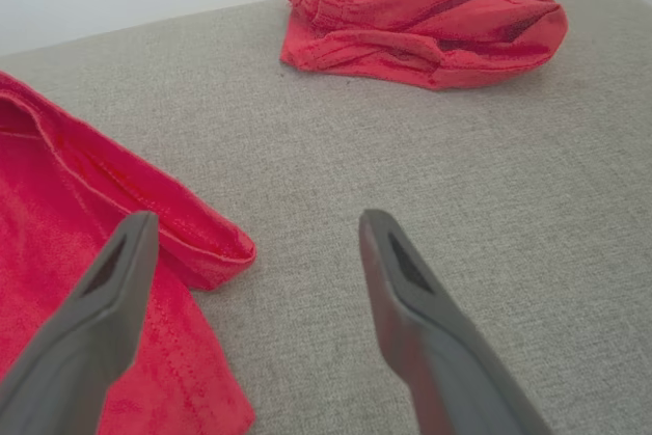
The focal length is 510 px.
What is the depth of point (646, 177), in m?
0.21
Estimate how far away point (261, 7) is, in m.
0.39
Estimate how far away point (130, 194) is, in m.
0.18
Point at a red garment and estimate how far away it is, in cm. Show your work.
Location: (430, 21)
Endpoints: (292, 4), (565, 34)
Span in the image = √((565 - 292)² + (34 - 4)²) = 275 px
True span ≈ 14.0 cm
Distance = focal length · true span / span in the image = 510 · 14.0 / 275 = 26.0 cm
